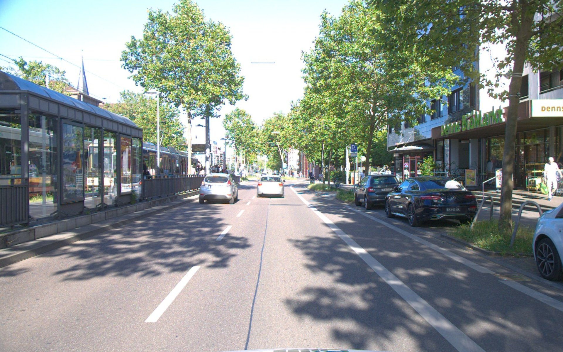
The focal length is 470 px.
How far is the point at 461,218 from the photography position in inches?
557

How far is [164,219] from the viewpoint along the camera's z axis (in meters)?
15.2

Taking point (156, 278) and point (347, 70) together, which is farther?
point (347, 70)

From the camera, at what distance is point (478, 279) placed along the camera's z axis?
722cm

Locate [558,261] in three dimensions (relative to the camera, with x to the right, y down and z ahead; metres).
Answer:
(4.08, 1.26, 7.10)

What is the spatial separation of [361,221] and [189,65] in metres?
17.2

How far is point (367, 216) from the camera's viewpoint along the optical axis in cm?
1734

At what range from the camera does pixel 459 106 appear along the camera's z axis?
3552cm

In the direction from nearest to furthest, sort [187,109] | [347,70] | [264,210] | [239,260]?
[239,260], [264,210], [347,70], [187,109]

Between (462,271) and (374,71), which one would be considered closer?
(462,271)

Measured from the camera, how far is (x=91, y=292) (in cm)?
604

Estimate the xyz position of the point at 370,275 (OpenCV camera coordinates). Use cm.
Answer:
(131, 151, 736)

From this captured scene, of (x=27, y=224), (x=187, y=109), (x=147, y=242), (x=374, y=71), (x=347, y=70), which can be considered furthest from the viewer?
(x=187, y=109)

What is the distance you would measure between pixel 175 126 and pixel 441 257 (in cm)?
6688

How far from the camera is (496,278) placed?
7.33m

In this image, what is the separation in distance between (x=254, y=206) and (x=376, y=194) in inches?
215

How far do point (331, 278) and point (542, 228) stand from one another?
3.42 meters

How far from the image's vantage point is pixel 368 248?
1014cm

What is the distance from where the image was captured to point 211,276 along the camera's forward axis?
23.2ft

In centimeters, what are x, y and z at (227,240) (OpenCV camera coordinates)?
(-136, 148, 1097)

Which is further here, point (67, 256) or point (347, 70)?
point (347, 70)

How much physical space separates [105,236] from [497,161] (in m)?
25.5

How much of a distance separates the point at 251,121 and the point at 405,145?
101 feet
